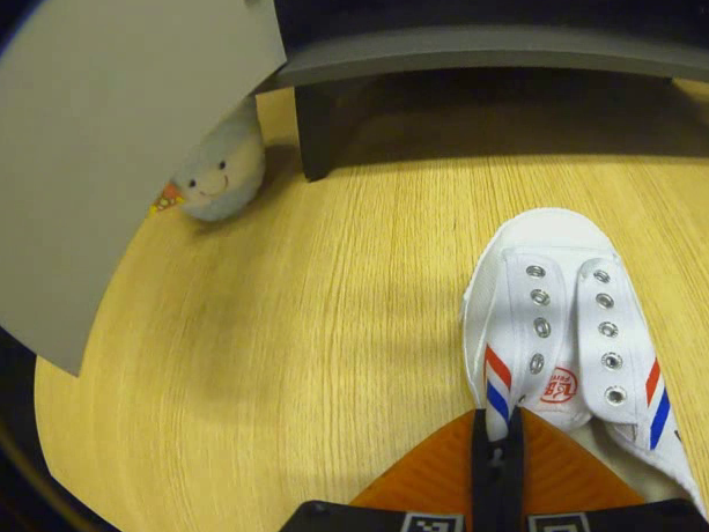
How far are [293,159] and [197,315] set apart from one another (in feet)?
0.69

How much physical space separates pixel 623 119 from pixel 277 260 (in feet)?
1.32

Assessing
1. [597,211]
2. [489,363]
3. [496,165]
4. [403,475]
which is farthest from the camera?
[496,165]

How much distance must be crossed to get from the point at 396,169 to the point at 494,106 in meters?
0.16

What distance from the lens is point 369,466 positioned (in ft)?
0.62

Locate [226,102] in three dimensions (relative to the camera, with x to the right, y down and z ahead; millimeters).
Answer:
(-91, -110, 204)

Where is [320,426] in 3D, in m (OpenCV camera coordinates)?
(-0.029, 0.110, 0.212)

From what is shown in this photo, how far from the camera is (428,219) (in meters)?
0.29

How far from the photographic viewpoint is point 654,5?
239 millimetres

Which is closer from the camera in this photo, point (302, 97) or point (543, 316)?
point (543, 316)

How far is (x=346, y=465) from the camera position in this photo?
0.631 feet

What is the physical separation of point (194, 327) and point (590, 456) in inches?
11.39

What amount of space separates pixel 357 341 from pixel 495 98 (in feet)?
1.15

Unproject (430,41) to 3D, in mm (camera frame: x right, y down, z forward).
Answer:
(39, -185, 221)

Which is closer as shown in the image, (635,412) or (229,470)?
(635,412)

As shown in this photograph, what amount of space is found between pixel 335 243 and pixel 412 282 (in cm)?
7.8

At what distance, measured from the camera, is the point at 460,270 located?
0.816 ft

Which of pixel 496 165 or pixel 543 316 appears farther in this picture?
pixel 496 165

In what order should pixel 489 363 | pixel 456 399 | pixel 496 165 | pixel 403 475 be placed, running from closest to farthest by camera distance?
pixel 403 475 → pixel 489 363 → pixel 456 399 → pixel 496 165

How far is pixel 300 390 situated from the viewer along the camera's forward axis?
0.23m

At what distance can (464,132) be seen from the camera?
1.140ft

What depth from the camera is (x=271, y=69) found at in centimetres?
23.7

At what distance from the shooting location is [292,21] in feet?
0.90
